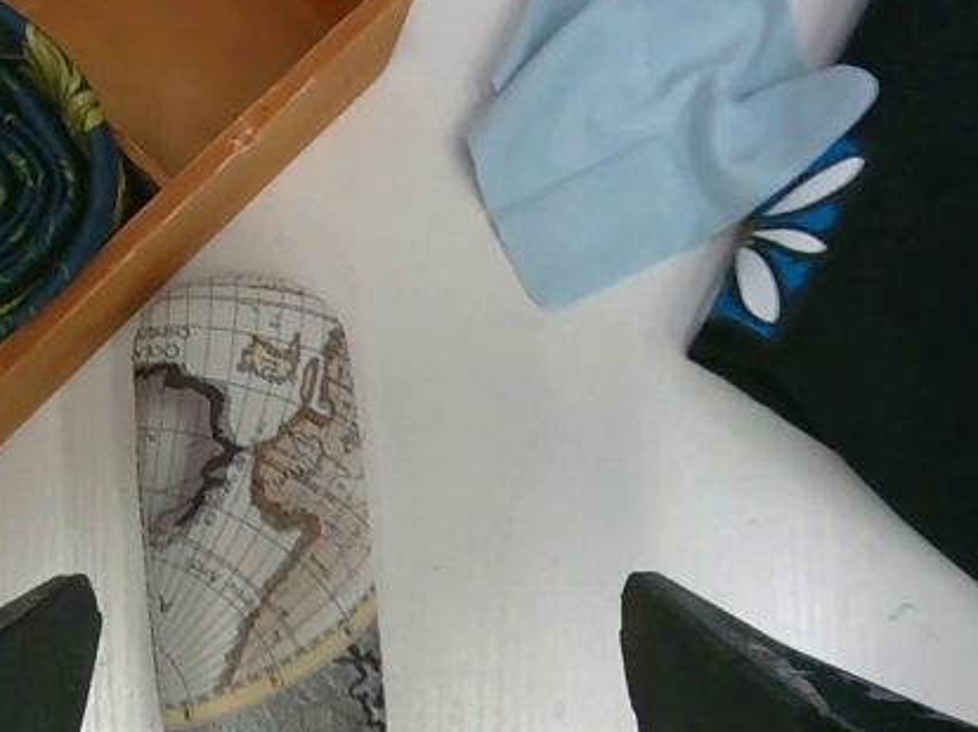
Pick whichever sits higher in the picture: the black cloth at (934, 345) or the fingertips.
the black cloth at (934, 345)
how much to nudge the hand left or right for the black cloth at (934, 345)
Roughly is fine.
right 18 centimeters
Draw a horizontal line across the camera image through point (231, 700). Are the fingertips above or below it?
above
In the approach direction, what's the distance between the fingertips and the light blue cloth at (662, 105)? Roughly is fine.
20 centimeters
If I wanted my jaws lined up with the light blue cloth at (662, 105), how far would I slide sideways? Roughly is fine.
right 10 centimeters
